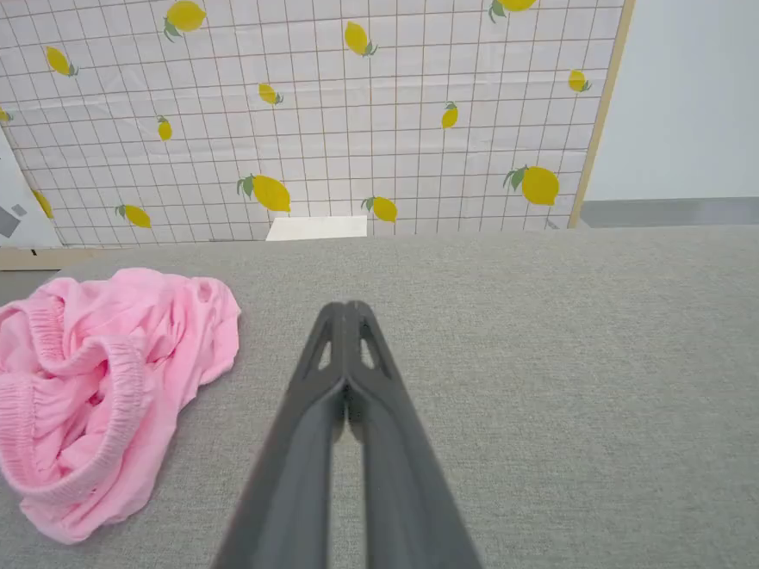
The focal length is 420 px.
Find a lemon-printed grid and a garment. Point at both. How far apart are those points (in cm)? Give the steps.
Lemon-printed grid: at (353, 142), depth ≈ 86.8 cm
Garment: at (93, 355), depth ≈ 22.4 cm
Offset in the image plane ≈ 37.5 cm
Depth offset = 86.8 − 22.4 = 64.4 cm
Total distance = √(offset in the image plane² + depth offset²) = √(37.5² + 64.4²) = 74.5 cm
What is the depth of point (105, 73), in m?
0.82
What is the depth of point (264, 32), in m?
0.76
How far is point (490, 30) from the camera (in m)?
0.73
